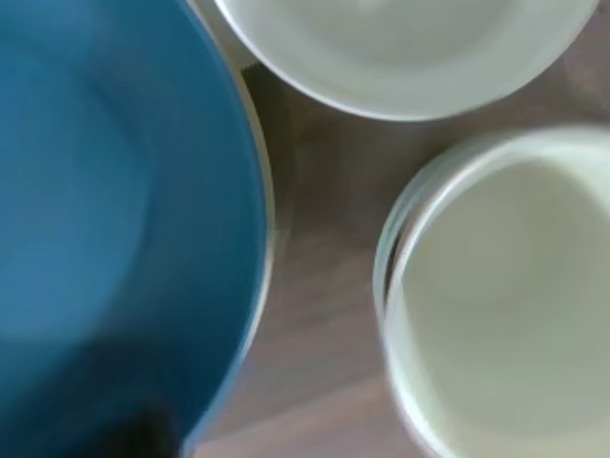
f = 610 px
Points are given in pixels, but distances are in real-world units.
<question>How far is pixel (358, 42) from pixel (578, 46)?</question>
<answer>About 91 millimeters.</answer>
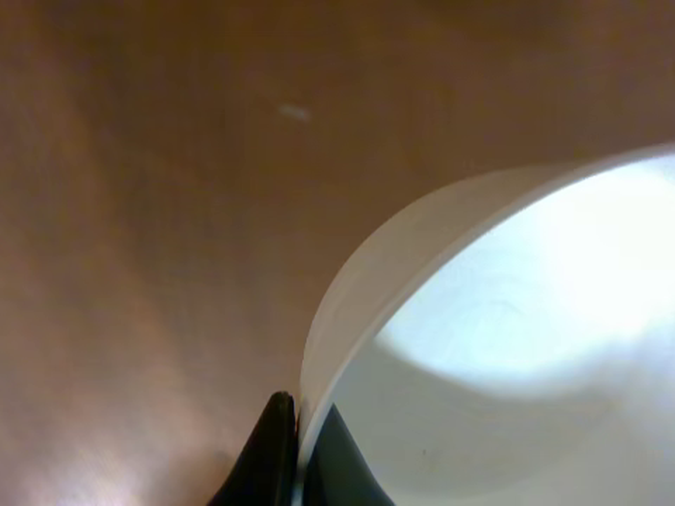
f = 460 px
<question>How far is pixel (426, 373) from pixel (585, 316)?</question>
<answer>About 49 millimeters.</answer>
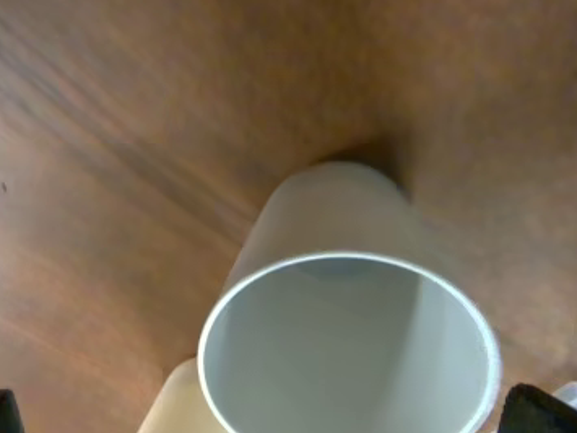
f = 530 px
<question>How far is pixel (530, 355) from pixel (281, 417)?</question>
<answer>About 132 millimeters.</answer>
